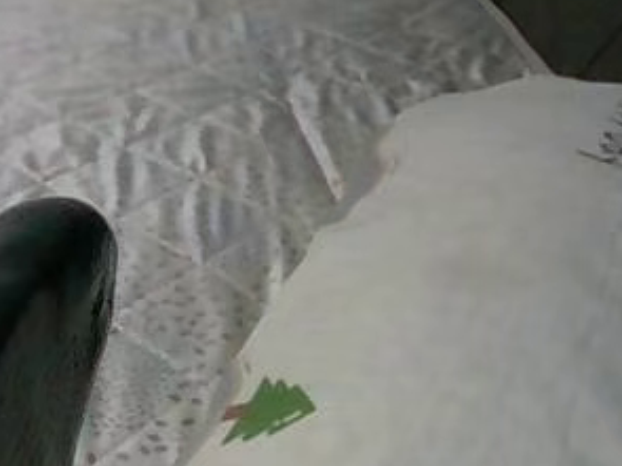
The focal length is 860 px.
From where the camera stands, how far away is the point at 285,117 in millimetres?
881

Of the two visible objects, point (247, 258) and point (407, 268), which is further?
point (247, 258)

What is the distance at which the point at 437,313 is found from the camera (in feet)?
1.344

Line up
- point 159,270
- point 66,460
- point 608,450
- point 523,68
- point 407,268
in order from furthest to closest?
1. point 523,68
2. point 159,270
3. point 407,268
4. point 608,450
5. point 66,460

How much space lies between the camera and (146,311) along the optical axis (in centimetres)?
63.1

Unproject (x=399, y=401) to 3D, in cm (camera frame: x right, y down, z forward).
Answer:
(3.8, 7.3, 37.2)

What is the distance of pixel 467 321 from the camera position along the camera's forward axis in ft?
1.314

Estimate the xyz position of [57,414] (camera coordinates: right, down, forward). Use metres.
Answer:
(-0.026, 0.018, 0.088)

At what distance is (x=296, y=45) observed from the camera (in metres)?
1.027

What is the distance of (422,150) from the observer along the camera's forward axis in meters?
0.570

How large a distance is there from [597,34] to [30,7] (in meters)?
0.699

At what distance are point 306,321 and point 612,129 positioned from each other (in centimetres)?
25.6

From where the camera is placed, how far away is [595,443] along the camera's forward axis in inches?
13.58

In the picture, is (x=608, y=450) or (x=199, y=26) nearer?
(x=608, y=450)

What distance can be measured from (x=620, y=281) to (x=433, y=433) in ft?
0.435

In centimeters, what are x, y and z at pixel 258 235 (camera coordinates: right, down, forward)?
(-4.4, 0.2, 71.5)

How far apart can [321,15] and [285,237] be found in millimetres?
483

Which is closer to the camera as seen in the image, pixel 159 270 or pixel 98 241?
pixel 98 241

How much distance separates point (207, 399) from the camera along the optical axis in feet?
1.852

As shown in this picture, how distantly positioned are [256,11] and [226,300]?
22.64 inches

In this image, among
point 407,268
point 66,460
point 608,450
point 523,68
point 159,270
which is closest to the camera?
point 66,460

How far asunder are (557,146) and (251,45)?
567 mm

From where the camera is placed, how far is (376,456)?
1.159ft
